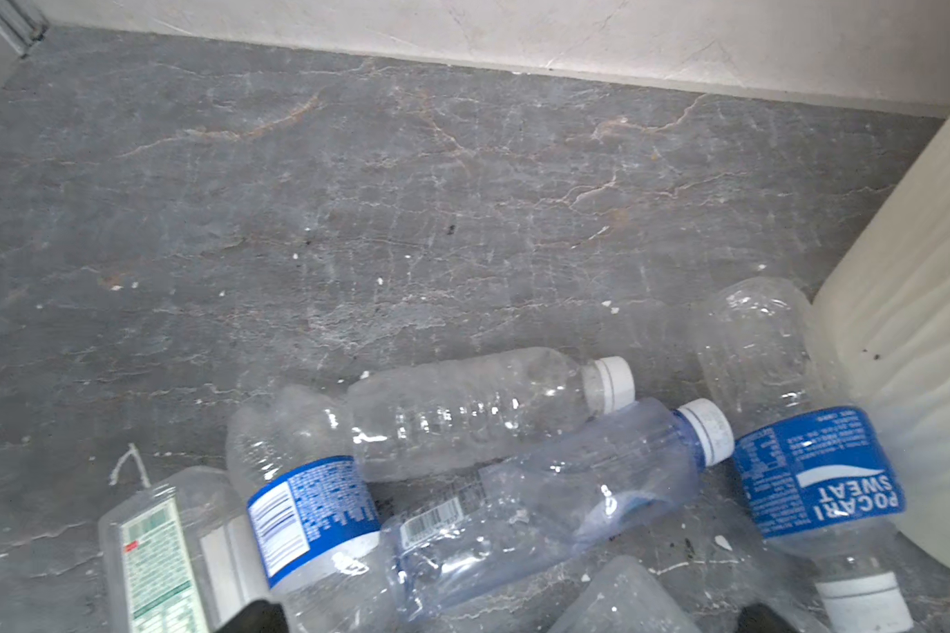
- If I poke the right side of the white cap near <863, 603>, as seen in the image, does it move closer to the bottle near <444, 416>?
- yes
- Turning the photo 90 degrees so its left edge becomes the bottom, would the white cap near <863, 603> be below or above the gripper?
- above
